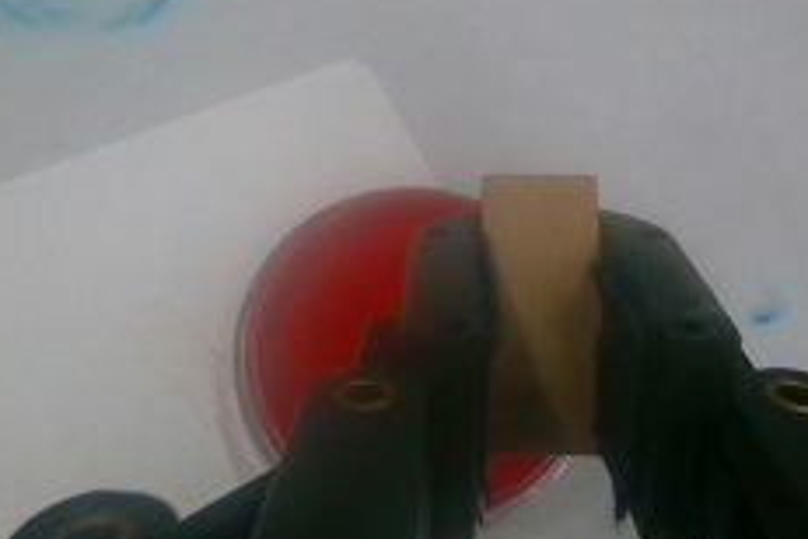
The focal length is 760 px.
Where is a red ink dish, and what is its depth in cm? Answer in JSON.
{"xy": [330, 285], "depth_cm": 17.0}
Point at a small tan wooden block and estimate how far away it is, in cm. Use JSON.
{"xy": [540, 211], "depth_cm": 10.2}
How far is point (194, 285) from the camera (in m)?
0.178
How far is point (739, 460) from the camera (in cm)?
7.0
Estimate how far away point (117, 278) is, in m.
0.176
